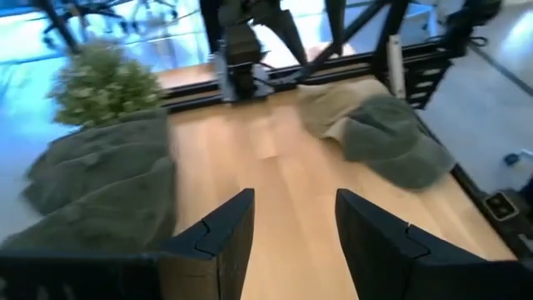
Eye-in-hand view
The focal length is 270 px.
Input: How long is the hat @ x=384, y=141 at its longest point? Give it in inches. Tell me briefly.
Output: The length of the hat @ x=384, y=141 is about 8.0 inches.
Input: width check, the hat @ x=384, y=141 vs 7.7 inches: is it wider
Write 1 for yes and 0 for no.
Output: 0
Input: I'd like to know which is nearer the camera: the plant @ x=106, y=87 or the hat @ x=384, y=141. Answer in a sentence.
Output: Comparing how far the plant @ x=106, y=87 and the hat @ x=384, y=141 are from the camera, the nearer is the plant.
